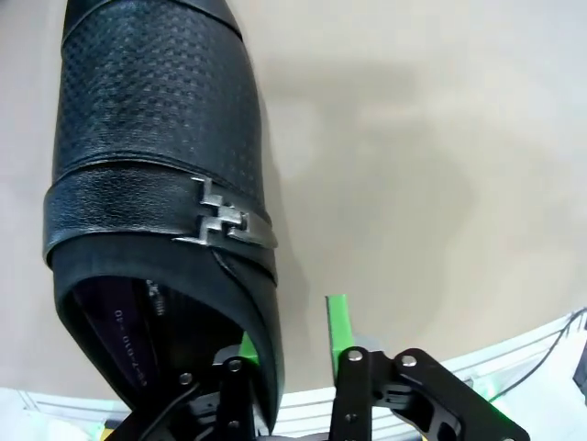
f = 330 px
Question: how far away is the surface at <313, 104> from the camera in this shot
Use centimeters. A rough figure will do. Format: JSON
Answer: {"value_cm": 16}

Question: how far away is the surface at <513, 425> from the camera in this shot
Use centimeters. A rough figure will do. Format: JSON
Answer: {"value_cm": 7}

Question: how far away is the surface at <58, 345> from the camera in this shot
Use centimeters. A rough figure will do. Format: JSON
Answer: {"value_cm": 21}

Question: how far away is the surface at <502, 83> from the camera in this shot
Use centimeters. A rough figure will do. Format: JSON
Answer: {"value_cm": 16}

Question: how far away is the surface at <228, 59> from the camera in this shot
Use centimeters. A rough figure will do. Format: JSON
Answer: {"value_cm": 13}

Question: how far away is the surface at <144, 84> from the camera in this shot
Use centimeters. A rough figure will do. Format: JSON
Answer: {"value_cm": 10}

